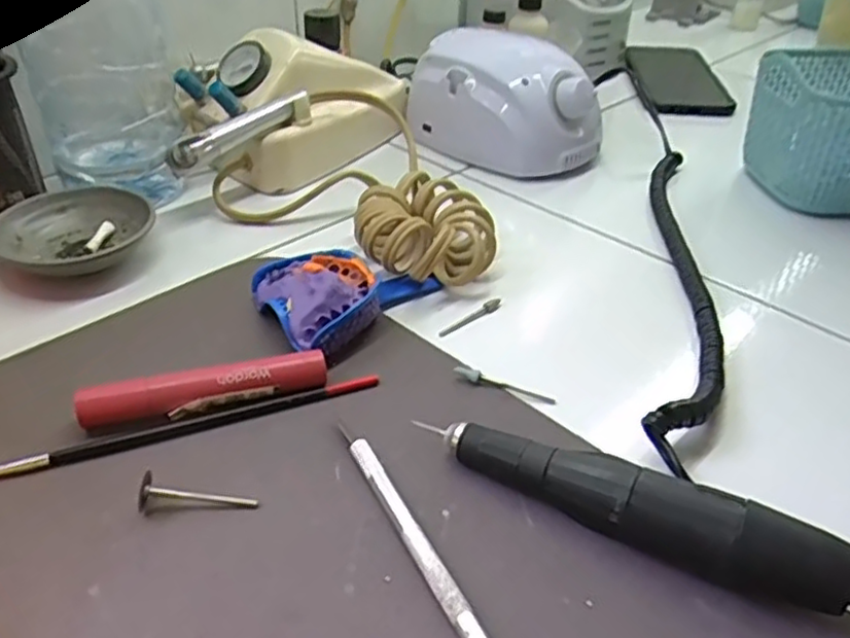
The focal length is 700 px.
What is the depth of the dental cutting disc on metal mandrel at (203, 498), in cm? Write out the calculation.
Endpoints: (137, 503), (258, 500)
Physical size: about 4.7 cm
Apparent size = sqrt((258 - 137)^2 + (503 - 500)^2) = 121 px
Depth = focal length * physical size / apparent size = 700 * 4.7 / 121 = 27.2 cm
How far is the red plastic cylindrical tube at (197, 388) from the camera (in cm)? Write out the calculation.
Endpoints: (74, 410), (326, 364)
Physical size: about 11.4 cm
Apparent size = sqrt((326 - 74)^2 + (410 - 364)^2) = 256 px
Depth = focal length * physical size / apparent size = 700 * 11.4 / 256 = 31.2 cm
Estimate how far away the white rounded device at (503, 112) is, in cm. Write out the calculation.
Endpoints: (407, 102), (599, 103)
Physical size: about 15.0 cm
Apparent size = sqrt((599 - 407)^2 + (103 - 102)^2) = 192 px
Depth = focal length * physical size / apparent size = 700 * 15.0 / 192 = 54.7 cm
